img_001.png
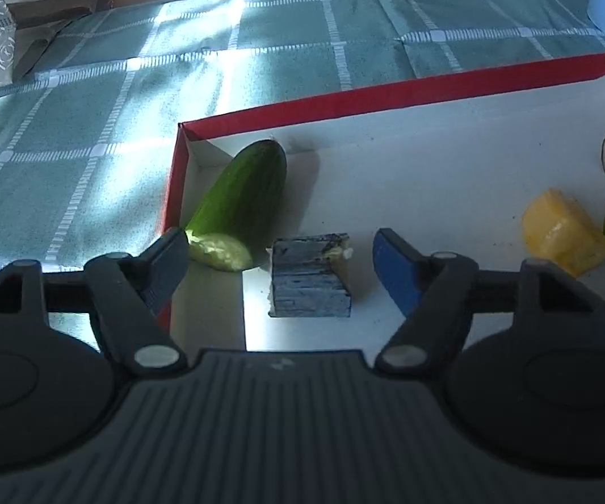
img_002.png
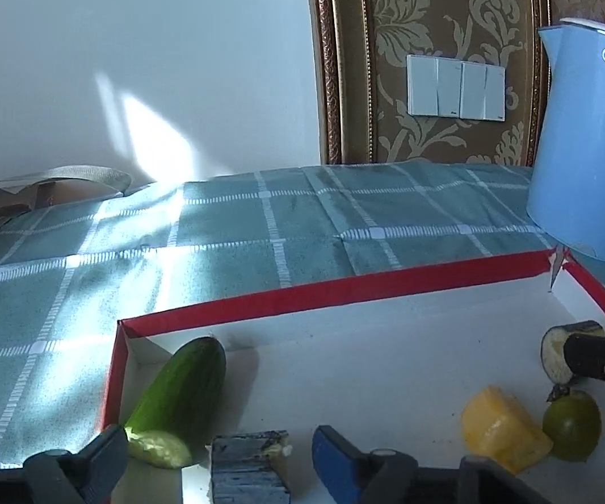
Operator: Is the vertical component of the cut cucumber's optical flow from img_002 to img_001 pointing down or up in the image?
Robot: up
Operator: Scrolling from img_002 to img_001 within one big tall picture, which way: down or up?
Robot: down
